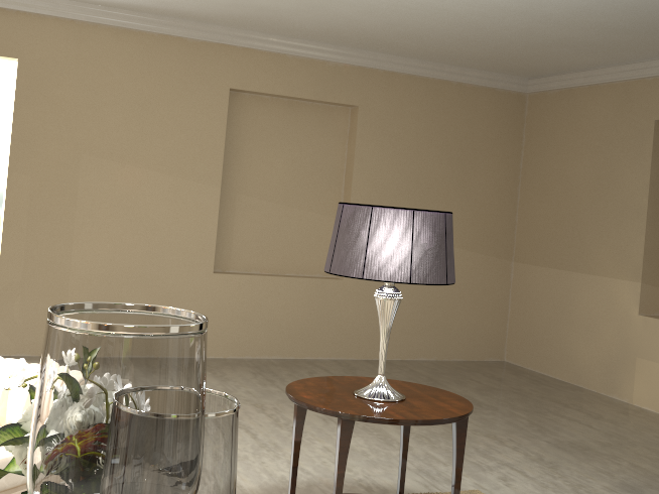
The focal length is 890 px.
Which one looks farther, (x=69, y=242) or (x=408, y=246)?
(x=69, y=242)

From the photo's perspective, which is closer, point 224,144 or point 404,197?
point 224,144

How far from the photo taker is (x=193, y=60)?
6245 mm

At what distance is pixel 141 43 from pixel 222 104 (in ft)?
2.29

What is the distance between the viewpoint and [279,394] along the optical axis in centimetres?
547

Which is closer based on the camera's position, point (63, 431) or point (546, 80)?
point (63, 431)

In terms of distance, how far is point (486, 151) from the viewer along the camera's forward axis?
7.27 metres

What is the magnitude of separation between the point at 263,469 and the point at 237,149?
3.14m

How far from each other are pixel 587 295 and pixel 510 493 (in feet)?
9.75

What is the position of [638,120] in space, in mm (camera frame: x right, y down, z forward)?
(2161, -885, 6183)

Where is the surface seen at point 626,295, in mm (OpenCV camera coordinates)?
(2064, 338, 6220)

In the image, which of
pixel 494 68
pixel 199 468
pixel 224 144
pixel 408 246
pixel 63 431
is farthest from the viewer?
pixel 494 68

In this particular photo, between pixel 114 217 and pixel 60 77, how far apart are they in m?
1.00

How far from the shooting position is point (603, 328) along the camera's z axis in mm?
6421

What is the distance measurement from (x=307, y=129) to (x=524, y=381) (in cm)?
248

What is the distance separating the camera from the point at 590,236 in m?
6.58

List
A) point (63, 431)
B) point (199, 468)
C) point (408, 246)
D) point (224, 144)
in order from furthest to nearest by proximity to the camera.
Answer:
point (224, 144) → point (408, 246) → point (199, 468) → point (63, 431)

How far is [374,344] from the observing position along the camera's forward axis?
700 cm

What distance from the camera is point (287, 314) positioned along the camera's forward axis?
21.9ft

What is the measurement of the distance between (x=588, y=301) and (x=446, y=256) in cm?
381

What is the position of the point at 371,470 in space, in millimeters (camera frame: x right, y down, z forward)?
(189, 1004, 4089)

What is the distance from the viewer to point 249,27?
6238 millimetres

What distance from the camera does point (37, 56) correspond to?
584 cm
